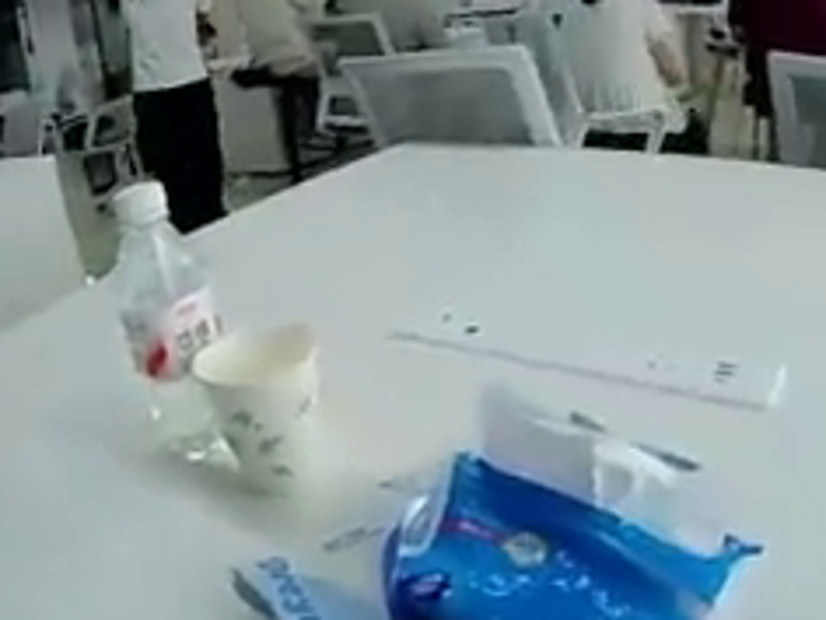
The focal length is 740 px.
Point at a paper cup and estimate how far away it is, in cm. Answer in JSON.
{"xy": [267, 439], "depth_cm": 40.7}
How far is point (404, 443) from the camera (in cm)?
46.7
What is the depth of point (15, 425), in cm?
54.4
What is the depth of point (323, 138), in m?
3.60
